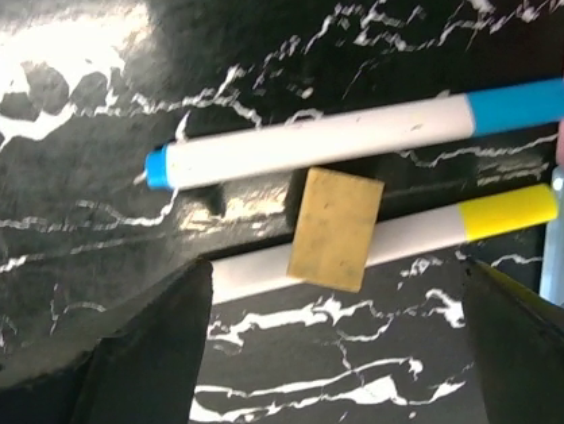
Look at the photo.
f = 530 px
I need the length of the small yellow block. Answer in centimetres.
around 3.3 centimeters
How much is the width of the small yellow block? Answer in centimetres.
around 2.1 centimeters
